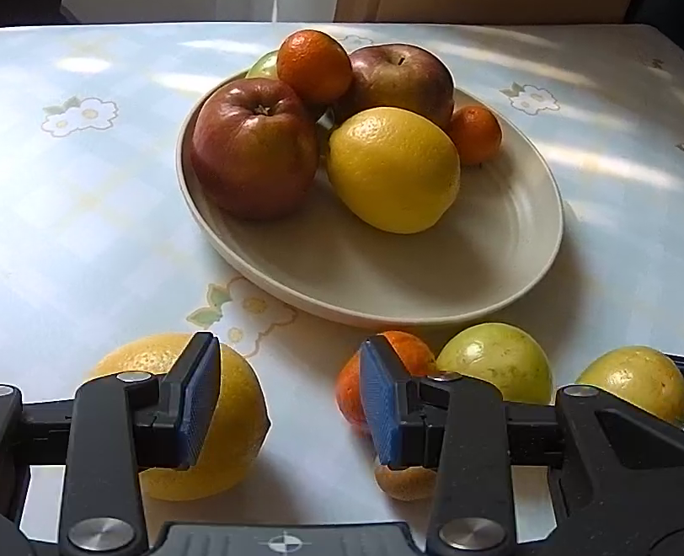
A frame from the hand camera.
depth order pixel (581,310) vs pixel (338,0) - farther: pixel (338,0)
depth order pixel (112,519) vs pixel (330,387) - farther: pixel (330,387)
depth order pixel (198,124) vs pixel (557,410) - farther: pixel (198,124)
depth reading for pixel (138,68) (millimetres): 372
